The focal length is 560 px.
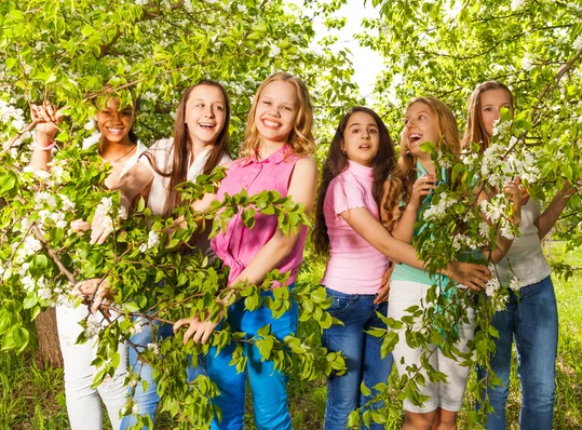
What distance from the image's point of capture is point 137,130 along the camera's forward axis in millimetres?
5167

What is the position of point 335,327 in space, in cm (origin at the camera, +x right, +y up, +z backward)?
(22, -57, -282)

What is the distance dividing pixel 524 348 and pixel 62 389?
13.0 ft

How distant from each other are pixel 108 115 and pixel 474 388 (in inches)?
85.8

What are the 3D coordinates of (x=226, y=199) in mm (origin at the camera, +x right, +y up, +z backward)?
(-204, 49, -1744)

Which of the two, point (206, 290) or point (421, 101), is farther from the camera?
point (421, 101)

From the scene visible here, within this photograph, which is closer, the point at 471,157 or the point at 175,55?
the point at 471,157

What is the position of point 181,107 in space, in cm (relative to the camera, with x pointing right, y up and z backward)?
(-55, 54, -280)

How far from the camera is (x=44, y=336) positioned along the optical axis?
5.20 metres

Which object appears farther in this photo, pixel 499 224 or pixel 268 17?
pixel 268 17

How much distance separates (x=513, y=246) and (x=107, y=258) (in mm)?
2096

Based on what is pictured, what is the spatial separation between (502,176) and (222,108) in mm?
1519

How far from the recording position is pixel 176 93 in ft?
14.5

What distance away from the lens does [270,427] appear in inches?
94.0

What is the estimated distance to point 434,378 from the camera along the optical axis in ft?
6.14

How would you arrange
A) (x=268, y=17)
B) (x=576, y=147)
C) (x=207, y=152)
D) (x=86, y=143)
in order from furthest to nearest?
(x=268, y=17) → (x=207, y=152) → (x=86, y=143) → (x=576, y=147)

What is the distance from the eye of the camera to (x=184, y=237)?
5.88ft

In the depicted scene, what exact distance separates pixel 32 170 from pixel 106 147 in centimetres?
128

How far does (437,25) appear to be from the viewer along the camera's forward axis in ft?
16.8

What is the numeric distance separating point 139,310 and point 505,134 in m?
1.34

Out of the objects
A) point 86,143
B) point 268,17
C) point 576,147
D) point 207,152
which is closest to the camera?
point 576,147

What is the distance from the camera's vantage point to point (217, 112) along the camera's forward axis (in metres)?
2.72

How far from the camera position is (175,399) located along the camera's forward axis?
5.77 ft
